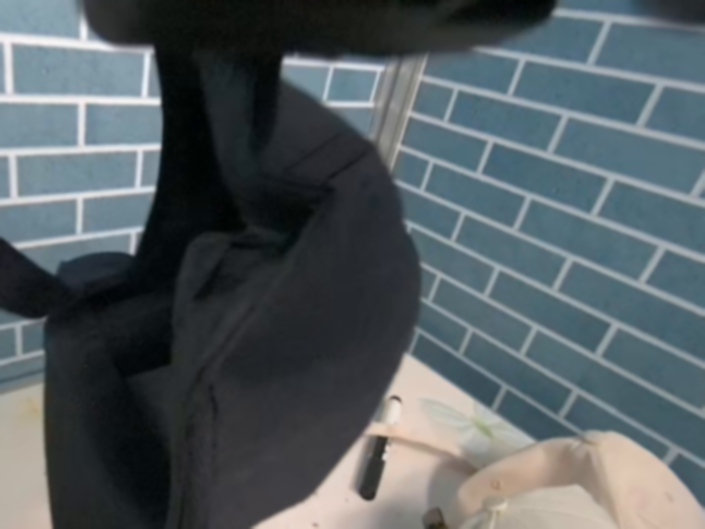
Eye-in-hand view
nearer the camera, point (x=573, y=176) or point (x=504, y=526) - point (x=504, y=526)
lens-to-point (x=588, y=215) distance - 63.8 cm
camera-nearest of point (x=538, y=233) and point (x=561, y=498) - point (x=561, y=498)
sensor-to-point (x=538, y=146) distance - 65.8 cm
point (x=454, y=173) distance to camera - 71.6 cm
